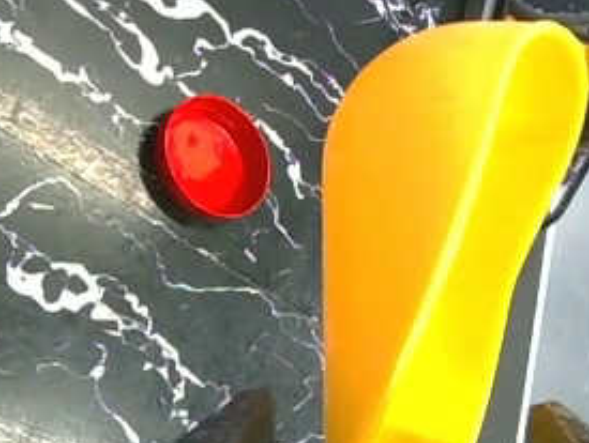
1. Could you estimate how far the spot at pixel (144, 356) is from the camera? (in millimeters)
About 408 millimeters
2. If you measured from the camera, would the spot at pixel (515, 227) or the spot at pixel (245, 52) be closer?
The spot at pixel (515, 227)
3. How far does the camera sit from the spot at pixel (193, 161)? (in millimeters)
About 448 millimeters
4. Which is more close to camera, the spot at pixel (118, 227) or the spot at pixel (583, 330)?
The spot at pixel (118, 227)
